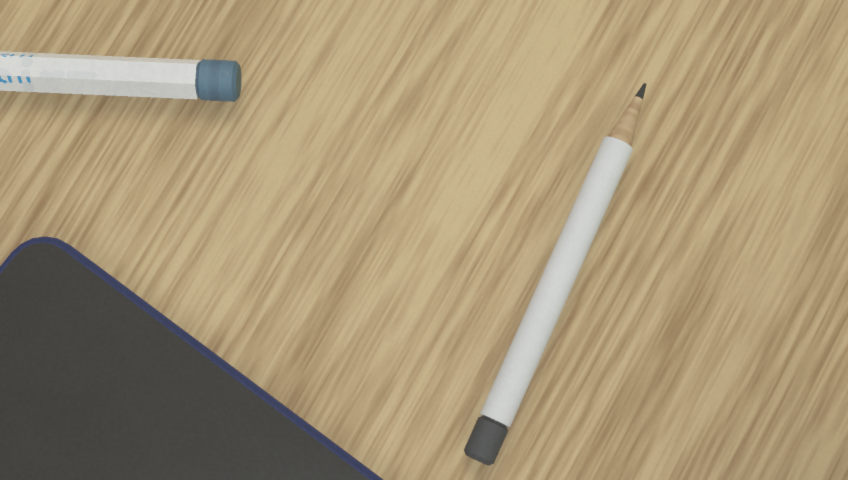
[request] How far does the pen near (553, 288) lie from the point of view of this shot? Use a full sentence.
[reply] The camera's distance to the pen near (553, 288) comes out to 32.7 cm.
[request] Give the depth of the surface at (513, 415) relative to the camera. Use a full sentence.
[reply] In camera coordinates, the surface at (513, 415) has a depth of 32.3 cm.
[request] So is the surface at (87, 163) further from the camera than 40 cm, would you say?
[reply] No
